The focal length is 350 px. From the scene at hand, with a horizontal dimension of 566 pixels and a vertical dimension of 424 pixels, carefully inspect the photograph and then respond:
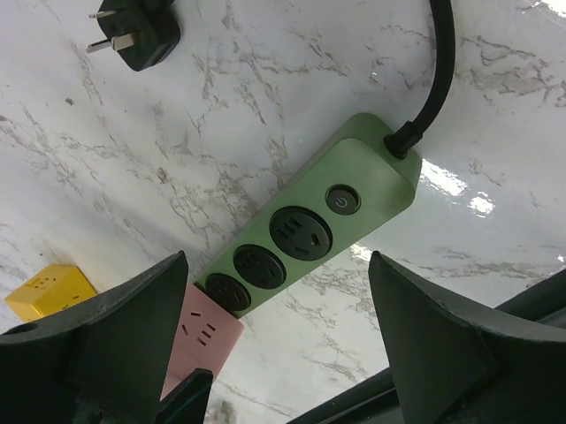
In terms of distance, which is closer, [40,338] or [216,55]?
[40,338]

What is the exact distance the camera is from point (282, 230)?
19.3 centimetres

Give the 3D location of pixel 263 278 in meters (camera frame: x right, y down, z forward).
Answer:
(-0.012, 0.043, 0.224)

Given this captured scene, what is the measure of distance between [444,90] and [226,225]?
0.167 m

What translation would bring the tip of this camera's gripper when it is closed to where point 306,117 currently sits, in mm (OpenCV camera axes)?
(15, -72, 34)

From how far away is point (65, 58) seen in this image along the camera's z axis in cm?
22.4

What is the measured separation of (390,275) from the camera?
119 mm

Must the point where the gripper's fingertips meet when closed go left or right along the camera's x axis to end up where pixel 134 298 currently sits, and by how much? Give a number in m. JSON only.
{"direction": "left", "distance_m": 0.039}

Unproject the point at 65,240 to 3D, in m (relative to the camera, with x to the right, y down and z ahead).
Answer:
(-0.230, 0.030, 0.366)

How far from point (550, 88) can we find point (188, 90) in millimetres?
176

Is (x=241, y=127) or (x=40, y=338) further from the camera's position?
(x=241, y=127)

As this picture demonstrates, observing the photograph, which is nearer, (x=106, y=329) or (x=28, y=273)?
(x=106, y=329)

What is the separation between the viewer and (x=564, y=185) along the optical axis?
0.507ft

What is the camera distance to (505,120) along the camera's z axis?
149 mm

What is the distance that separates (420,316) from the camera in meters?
0.094

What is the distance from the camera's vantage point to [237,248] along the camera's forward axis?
0.221 metres

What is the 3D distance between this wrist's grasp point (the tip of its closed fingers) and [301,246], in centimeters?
4.7

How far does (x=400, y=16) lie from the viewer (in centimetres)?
14.2

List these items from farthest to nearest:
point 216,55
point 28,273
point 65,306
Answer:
point 28,273
point 65,306
point 216,55

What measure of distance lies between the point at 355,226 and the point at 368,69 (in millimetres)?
75

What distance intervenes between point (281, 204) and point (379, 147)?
2.38 inches

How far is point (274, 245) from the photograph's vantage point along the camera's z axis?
0.206 meters

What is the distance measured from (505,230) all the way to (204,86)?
180mm

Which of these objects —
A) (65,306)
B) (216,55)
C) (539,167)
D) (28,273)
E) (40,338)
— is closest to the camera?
(40,338)

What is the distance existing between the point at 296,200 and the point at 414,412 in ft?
0.356

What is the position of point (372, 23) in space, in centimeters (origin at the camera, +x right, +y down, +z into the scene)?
(3.9, -8.2, 14.7)

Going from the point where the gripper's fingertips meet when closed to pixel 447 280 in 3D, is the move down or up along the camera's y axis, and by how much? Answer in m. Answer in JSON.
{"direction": "down", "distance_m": 0.020}
